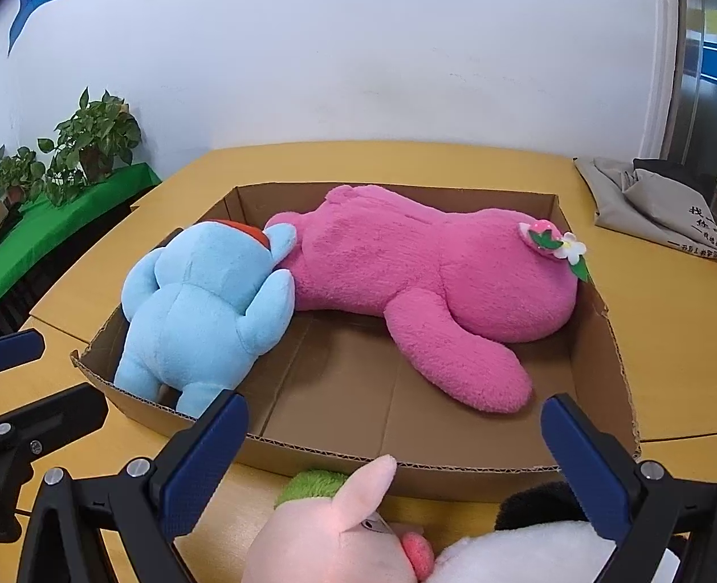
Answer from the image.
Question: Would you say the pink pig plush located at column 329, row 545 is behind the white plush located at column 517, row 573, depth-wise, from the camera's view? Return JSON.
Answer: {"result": true}

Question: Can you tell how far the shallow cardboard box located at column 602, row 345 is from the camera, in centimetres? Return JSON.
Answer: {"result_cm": 22.6}

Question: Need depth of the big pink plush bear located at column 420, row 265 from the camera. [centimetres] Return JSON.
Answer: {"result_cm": 28.5}

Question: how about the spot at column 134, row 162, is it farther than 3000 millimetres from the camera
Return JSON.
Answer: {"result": false}

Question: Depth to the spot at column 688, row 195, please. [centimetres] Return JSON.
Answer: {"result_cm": 45.2}

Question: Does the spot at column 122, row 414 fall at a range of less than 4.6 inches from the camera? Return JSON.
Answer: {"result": false}

